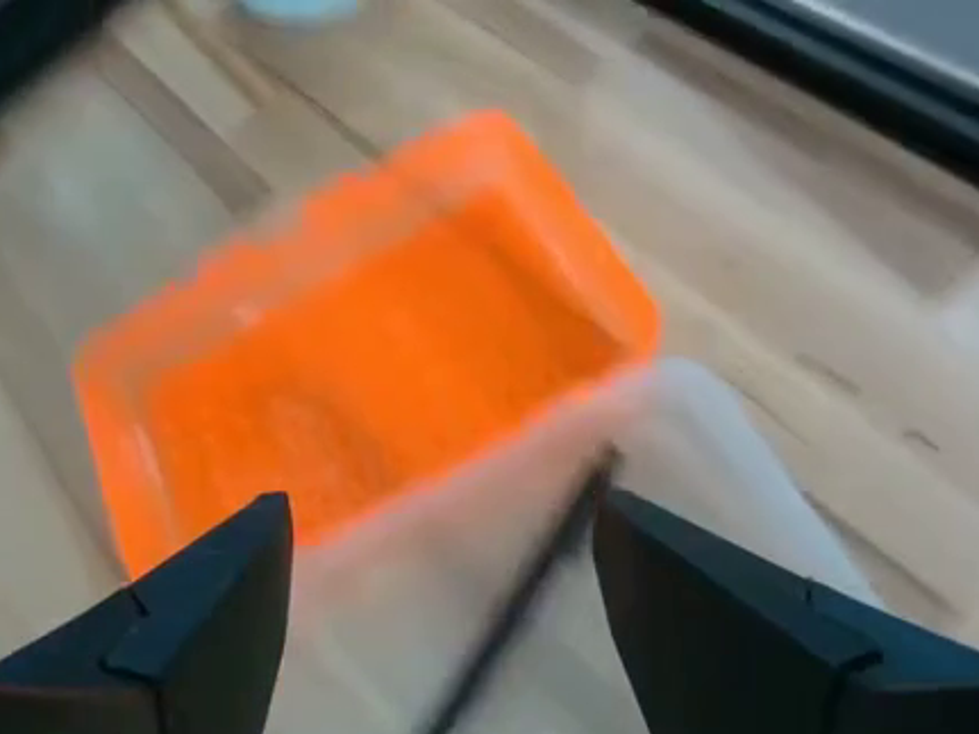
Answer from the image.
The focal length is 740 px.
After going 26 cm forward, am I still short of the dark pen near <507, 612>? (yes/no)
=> No
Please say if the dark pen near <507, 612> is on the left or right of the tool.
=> right
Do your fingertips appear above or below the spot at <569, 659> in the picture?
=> Above
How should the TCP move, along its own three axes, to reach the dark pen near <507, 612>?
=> Right: 3.1 cm / down: 10.4 cm / forward: 12.2 cm
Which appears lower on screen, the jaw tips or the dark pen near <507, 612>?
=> The dark pen near <507, 612>
